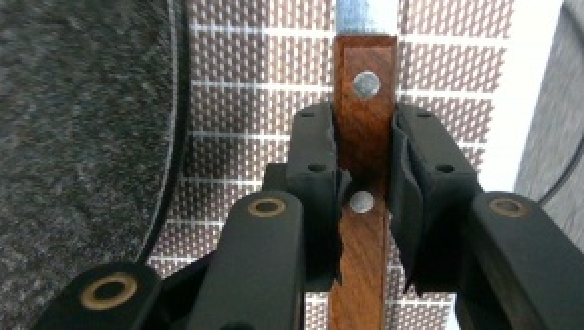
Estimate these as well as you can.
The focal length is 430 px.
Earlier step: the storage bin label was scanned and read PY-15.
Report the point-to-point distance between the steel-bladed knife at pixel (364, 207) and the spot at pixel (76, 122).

7 centimeters

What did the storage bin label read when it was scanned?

The storage bin label read PY-15.

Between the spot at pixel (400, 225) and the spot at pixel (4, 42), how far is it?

9 centimeters

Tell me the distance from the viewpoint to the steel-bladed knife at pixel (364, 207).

10 centimeters

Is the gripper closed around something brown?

Yes, it is.

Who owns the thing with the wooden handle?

I can't tell from the photo who owns it.

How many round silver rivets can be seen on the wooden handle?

Two rivets.

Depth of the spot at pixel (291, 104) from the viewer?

12 centimeters

